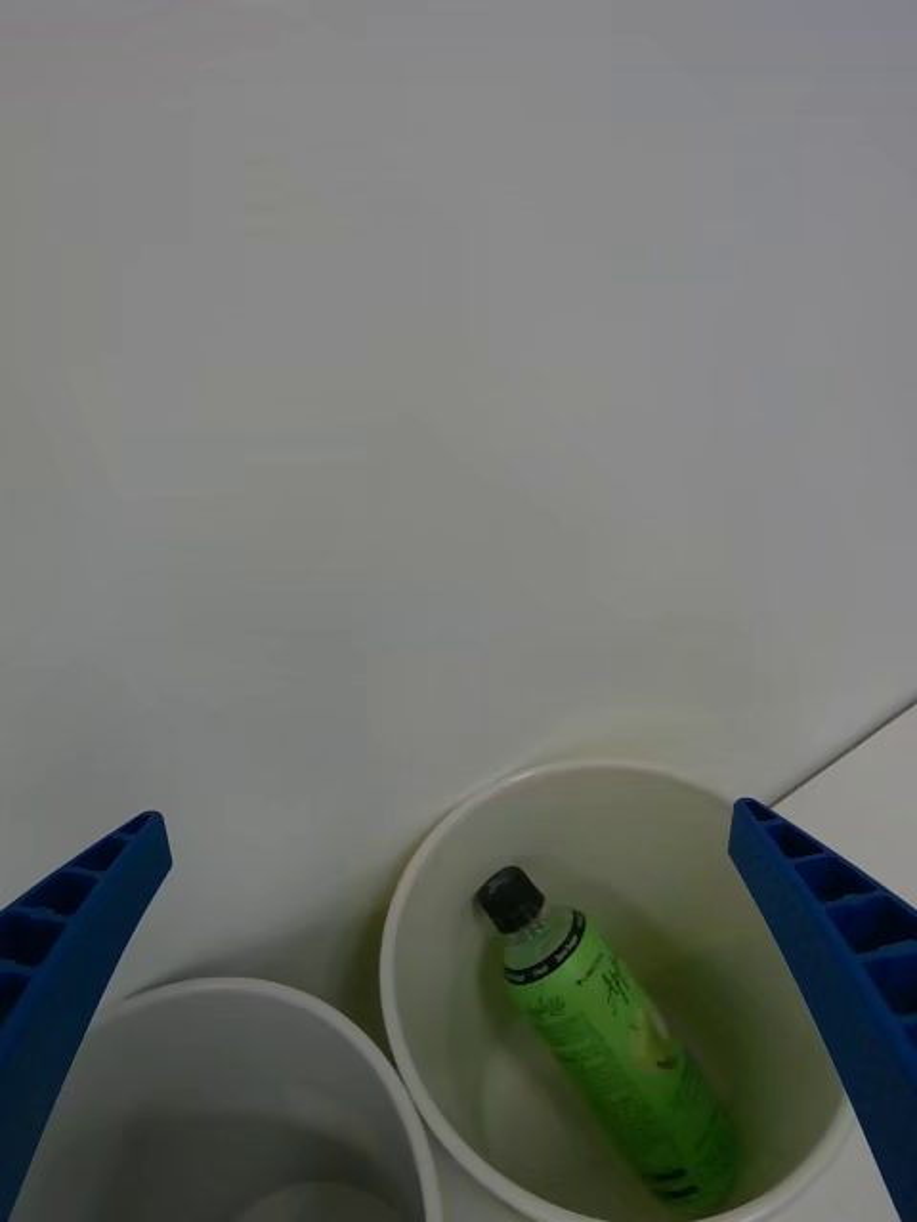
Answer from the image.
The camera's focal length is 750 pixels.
Q1. 1.9 centimetres of clearance, enough for the black cap at <511, 898>?
A1. nope

Q2. How far apart are the black cap at <511, 898> and the bottle at <658, 1104> in real space, point to point? (in cm) A rough figure will do.
A2. 12

